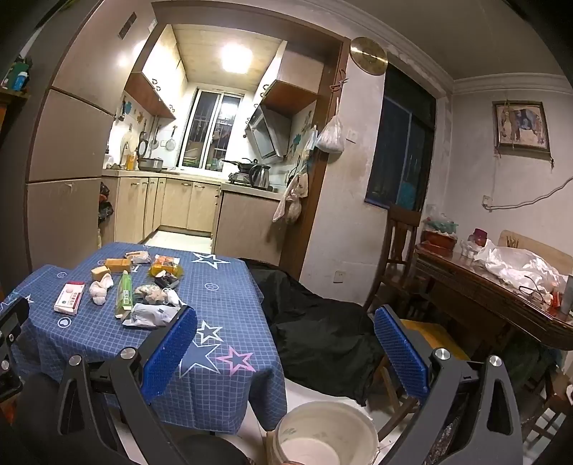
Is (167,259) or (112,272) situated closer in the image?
(112,272)

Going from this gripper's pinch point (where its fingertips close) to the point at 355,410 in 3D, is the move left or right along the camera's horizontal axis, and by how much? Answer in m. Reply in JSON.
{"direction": "right", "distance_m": 0.183}

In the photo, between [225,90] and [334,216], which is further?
[225,90]

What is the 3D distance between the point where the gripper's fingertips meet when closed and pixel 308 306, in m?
1.280

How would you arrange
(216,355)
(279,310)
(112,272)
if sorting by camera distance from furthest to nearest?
(279,310) → (112,272) → (216,355)

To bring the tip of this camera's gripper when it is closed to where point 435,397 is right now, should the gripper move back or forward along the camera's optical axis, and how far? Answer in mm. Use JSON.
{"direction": "back", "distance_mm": 82}

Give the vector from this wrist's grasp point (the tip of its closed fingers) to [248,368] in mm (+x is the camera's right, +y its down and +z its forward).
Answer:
(-68, 187, 220)

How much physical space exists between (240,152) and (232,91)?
42.49 inches

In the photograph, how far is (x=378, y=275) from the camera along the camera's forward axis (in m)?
1.612

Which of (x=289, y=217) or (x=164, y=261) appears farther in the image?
(x=289, y=217)

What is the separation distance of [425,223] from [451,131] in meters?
1.075

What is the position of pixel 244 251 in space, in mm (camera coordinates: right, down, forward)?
(-303, 52, 1600)

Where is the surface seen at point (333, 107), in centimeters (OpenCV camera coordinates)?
(30.8, -88.6, 120.8)

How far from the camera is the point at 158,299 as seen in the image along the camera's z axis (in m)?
0.436

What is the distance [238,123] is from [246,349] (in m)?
3.420

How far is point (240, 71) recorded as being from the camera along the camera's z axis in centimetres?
217.6

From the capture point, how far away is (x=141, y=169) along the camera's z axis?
2262 millimetres

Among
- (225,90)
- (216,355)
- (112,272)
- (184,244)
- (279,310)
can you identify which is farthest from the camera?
(225,90)

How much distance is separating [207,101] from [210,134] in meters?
0.572

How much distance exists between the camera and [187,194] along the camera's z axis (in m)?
2.686

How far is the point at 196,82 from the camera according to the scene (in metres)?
2.544

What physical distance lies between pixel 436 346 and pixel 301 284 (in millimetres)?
997

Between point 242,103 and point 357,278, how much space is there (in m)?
3.055

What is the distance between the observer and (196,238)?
8.933ft

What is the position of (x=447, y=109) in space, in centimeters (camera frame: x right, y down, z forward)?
(165.2, -138.3, 146.6)

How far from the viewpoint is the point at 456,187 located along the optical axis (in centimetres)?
155.0

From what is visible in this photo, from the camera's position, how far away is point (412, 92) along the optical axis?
1.470 meters
